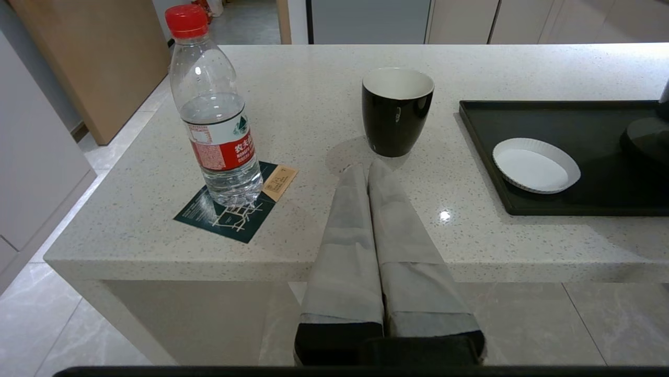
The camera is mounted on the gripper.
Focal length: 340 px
What translation vector, in centimetres, points from the camera to the bottle? Axes: x right, y down, z forward.
(-11.5, -10.2, 29.8)
Where would the mug be in the camera's coordinate system (x right, y down, z forward)? Give x, y, z in centimetres.
(8.8, -14.4, 46.9)
